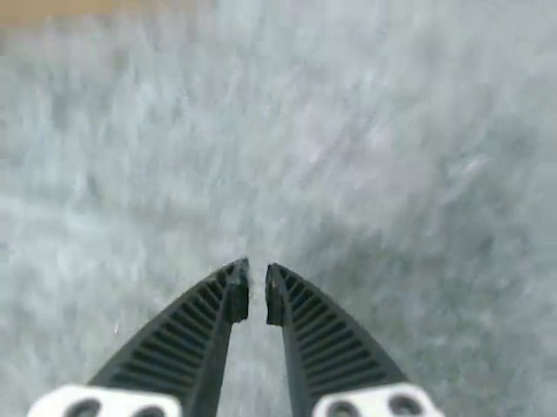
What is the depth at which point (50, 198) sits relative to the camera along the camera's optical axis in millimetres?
197

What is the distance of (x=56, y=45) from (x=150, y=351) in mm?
211

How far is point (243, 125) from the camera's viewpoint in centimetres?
20.4

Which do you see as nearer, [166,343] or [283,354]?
[166,343]

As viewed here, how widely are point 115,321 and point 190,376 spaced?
112 millimetres

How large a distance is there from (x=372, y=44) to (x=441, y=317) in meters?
0.145

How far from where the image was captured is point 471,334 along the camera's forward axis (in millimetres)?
170

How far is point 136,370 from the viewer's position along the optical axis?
8.4 centimetres

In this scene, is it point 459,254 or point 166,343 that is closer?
point 166,343

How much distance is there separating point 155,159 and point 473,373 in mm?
178

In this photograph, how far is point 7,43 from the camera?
0.226m

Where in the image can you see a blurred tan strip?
(88,9)

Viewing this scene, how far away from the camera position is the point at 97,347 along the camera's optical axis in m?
0.175

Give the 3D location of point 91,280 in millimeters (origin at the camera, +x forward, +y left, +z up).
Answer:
(184, 91, -33)

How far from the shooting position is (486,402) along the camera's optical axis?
16.2cm

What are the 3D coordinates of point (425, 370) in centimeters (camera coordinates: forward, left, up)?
(16.6, -5.8, -6.8)

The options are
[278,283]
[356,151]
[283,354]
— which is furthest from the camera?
[356,151]

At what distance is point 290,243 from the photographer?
18.5 cm
